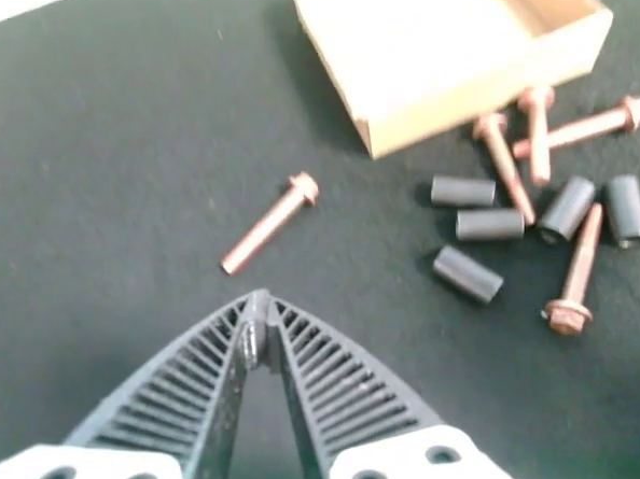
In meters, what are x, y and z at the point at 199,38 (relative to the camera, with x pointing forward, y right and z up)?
(0.406, -0.100, 0.168)

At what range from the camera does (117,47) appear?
420mm

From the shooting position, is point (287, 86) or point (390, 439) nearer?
point (390, 439)

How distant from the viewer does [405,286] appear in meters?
0.268

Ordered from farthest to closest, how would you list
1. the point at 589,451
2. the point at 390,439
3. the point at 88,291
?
1. the point at 88,291
2. the point at 589,451
3. the point at 390,439

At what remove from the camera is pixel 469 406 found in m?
0.234

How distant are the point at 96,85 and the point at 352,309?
0.959ft

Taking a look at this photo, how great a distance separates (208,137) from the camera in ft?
1.143

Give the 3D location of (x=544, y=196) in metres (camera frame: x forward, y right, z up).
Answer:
(0.282, 0.127, 0.025)

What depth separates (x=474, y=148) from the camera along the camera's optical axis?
0.304 m

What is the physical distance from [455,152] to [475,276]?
90mm

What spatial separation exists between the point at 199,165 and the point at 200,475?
280mm

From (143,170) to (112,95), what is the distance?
9.2 centimetres

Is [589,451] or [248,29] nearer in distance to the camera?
[589,451]

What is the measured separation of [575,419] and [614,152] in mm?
156

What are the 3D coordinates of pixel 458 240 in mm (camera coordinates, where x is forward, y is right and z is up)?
(277, 78, -1)

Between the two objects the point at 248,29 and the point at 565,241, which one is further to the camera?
the point at 248,29

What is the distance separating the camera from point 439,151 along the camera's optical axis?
1.007ft

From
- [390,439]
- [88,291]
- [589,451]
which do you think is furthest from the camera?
[88,291]

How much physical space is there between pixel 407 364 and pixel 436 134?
14.9 cm

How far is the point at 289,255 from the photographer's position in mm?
291

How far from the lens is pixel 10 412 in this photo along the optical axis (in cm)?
27.4

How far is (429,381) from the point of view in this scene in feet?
0.796
